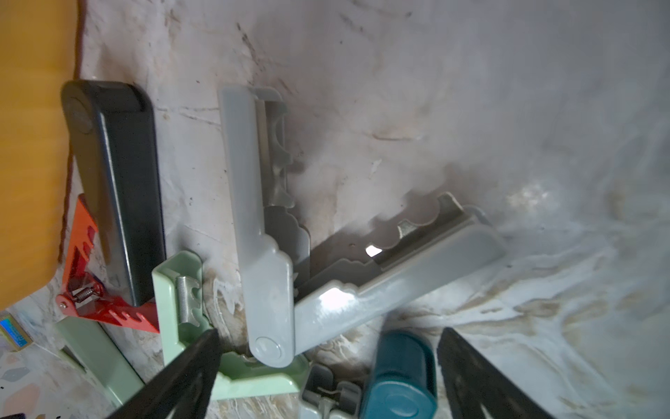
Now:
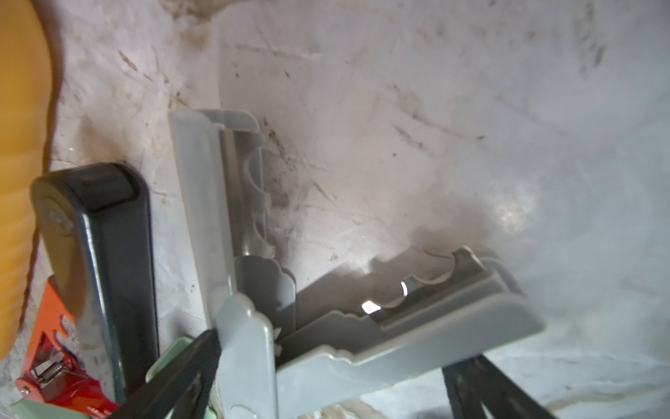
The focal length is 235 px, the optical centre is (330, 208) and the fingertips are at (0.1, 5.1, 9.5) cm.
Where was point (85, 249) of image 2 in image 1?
[102, 147]
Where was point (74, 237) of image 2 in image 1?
[93, 135]
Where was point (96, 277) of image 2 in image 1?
[112, 177]
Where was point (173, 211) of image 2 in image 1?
[173, 125]
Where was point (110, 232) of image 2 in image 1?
[122, 133]
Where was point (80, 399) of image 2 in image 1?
[108, 314]
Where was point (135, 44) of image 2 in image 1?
out of view
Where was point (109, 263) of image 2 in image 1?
[122, 166]
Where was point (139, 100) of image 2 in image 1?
[143, 22]
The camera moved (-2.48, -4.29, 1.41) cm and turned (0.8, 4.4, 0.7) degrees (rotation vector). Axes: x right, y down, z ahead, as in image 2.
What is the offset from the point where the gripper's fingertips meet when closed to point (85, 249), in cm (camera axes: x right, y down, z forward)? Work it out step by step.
In image 1: (102, 147)
Lens distortion: small
Corrected for the turn = (102, 147) rotated by (-0.8, -4.4, -0.7) degrees = (64, 149)
Disparity in y = 149 - 249 = -100 px
Pixels from centre = 149 - 208 = -59 px
Depth = (focal length * move down - pixels from centre * move ahead) / disparity = (235 * (-4.29) - (-59) * 1.41) / (-100) = (-1008.15 - (-83.19)) / (-100) = -924.96 / (-100) = 9.2 cm
Right of the camera = (x - centre x) * depth / focal length = (85 - 330) * 9.2 / 235 = -9.6 cm
Down from the camera = (y - centre y) * depth / focal length = (249 - 208) * 9.2 / 235 = 1.6 cm
From the fingertips = (right, down, depth) - fingertips = (-9.6, 1.6, 9.2) - (0.1, 5.1, 9.5) = (-9.7, -3.5, -0.3) cm
Between the fingers? no
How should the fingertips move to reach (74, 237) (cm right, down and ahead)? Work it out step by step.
In image 1: (93, 135)
Lens distortion: small
Corrected for the turn = (93, 135) rotated by (-0.8, -4.4, -0.7) degrees = (54, 136)
Disparity in y = 136 - 237 = -101 px
Pixels from centre = 136 - 208 = -72 px
Depth = (focal length * move down - pixels from centre * move ahead) / disparity = (235 * (-4.29) - (-72) * 1.41) / (-101) = (-1008.15 - (-101.52)) / (-101) = -906.63 / (-101) = 9.0 cm
Right of the camera = (x - centre x) * depth / focal length = (74 - 330) * 9.0 / 235 = -9.8 cm
Down from the camera = (y - centre y) * depth / focal length = (237 - 208) * 9.0 / 235 = 1.1 cm
From the fingertips = (right, down, depth) - fingertips = (-9.8, 1.1, 9.0) - (0.1, 5.1, 9.5) = (-9.9, -4.0, -0.5) cm
Between the fingers? no
